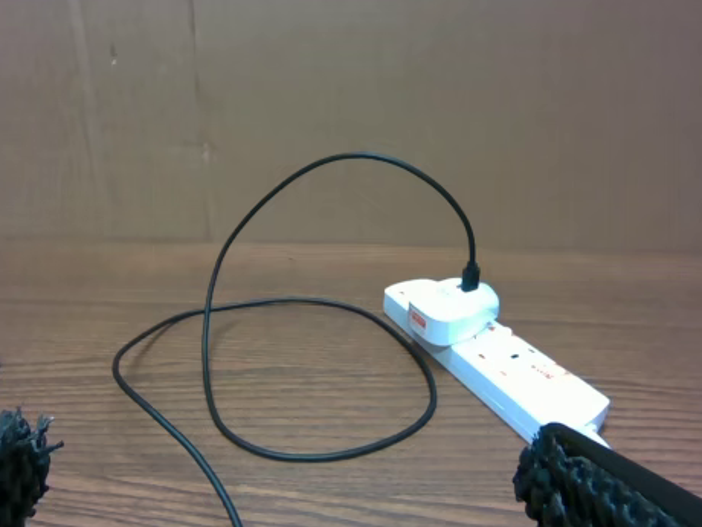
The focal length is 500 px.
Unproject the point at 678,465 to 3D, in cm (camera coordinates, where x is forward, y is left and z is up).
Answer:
(33.7, -20.6, -12.8)

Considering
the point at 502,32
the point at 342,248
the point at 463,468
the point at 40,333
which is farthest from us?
the point at 342,248

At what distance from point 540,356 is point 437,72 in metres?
0.329

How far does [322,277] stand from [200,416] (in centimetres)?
23.9

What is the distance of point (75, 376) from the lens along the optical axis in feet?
1.249

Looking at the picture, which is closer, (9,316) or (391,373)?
(391,373)

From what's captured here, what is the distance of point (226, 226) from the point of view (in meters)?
0.629

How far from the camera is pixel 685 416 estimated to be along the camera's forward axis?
379mm

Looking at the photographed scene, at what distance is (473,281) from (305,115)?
0.951ft

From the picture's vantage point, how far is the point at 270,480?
0.996 ft

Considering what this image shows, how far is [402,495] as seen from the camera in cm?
30.1

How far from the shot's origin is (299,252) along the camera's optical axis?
0.612 m

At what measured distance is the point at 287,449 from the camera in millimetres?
326

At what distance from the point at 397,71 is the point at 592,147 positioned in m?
0.239

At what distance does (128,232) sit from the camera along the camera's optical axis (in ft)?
2.066

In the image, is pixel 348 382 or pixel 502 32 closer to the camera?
pixel 348 382

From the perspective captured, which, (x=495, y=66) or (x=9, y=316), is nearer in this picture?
(x=9, y=316)

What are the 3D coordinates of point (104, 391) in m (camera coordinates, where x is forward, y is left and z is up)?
(0.366, 0.192, -0.100)

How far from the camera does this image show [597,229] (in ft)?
2.082

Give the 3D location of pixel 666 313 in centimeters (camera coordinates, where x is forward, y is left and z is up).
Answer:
(51.0, -30.0, -4.9)

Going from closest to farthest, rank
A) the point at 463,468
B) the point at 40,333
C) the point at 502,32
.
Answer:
the point at 463,468 < the point at 40,333 < the point at 502,32

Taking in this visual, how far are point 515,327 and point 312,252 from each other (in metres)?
0.253

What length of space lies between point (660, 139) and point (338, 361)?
0.451 meters
